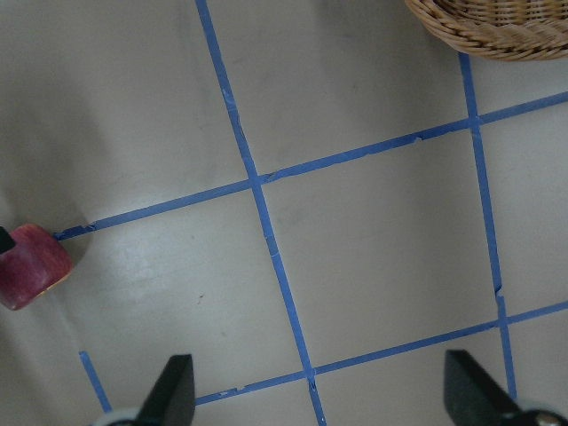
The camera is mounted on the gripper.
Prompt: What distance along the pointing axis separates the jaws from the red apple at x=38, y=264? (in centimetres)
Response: Roughly 22.4 centimetres.

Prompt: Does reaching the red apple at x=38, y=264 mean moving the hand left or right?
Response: The answer is left.

